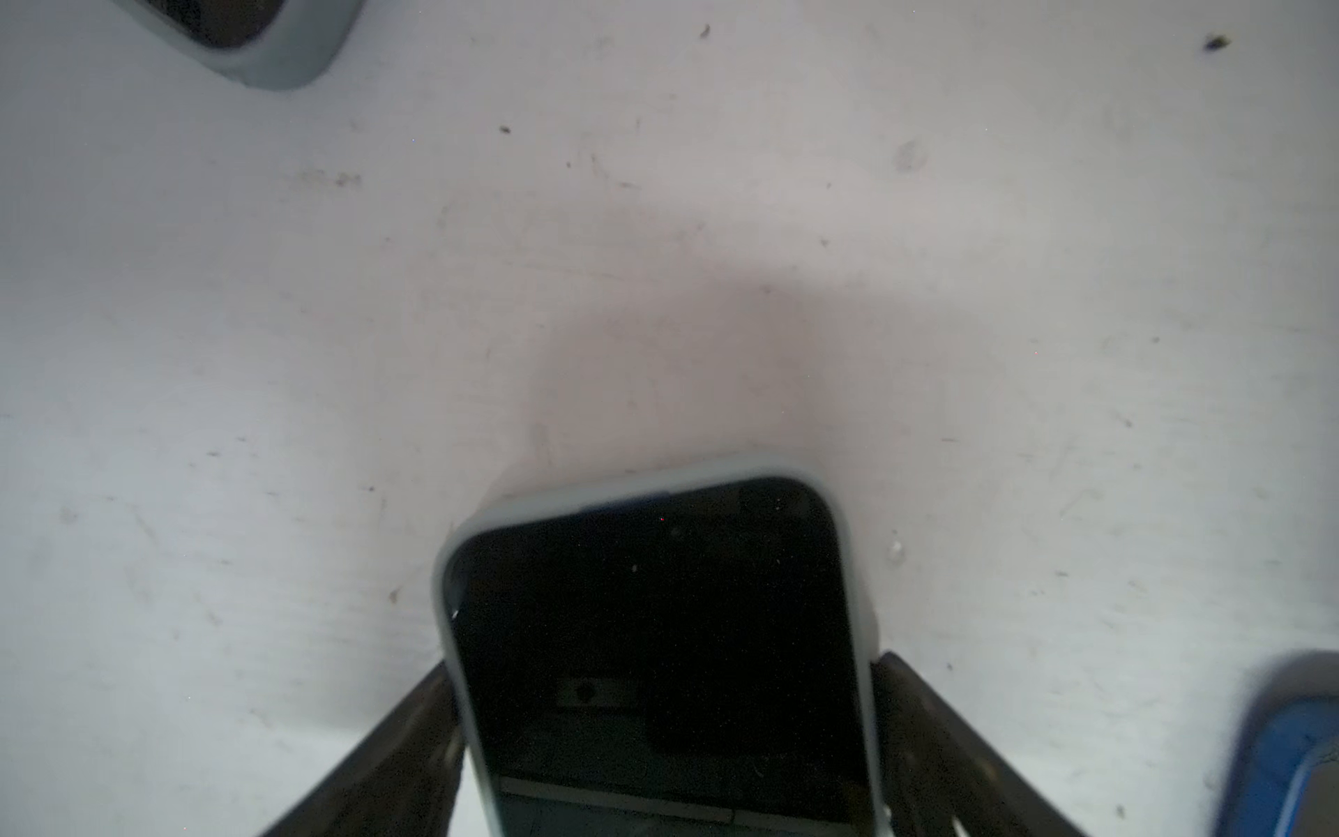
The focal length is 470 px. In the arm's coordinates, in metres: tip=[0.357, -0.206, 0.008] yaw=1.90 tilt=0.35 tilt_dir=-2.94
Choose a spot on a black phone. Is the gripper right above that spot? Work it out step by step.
Black phone: pixel (660, 637)
Going straight down, the gripper lands at: (667, 675)
Gap right in the image ≈ -0.001 m
Gap up in the image ≈ 0.015 m
Image right, in the arm's axes = (cos(yaw), sin(yaw)) = (cos(1.90), sin(1.90)) = (-0.323, 0.946)
Image up, in the arm's axes = (-sin(yaw), cos(yaw)) = (-0.946, -0.323)
Move = gap right · image right + gap up · image up = -0.001 · (-0.323, 0.946) + 0.015 · (-0.946, -0.323) = (-0.014, -0.006) m
Target = tip + move = (0.357, -0.206) + (-0.014, -0.006) = (0.343, -0.212) m
Distance to move = √((-0.014)² + (-0.006)²) = 0.015 m
Lined up (within 0.02 m)? 0.015 < 0.02, so yes
